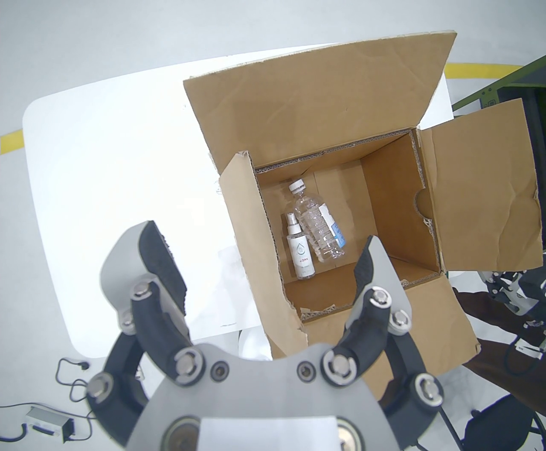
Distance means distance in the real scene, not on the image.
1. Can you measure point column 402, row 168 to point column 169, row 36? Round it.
129 cm
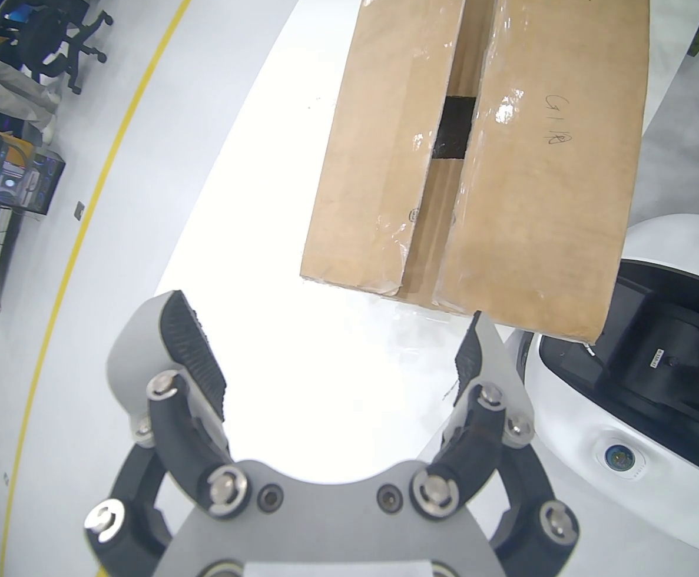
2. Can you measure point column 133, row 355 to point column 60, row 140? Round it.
327 cm
